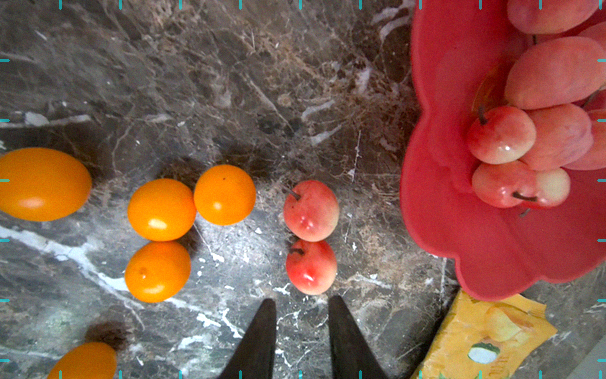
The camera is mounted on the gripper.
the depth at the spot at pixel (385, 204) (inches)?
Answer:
6.7 inches
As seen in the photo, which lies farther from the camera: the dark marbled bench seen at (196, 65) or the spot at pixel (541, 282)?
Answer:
the spot at pixel (541, 282)
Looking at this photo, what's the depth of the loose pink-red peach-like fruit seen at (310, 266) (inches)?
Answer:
5.3 inches
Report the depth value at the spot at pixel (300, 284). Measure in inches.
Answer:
5.4 inches
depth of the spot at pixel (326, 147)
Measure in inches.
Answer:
5.8 inches
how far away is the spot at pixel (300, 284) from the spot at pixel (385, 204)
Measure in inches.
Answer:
3.5 inches
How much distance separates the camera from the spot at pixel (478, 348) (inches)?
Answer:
8.5 inches
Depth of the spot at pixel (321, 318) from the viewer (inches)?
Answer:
7.5 inches
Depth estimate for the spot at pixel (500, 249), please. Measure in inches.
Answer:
6.4 inches
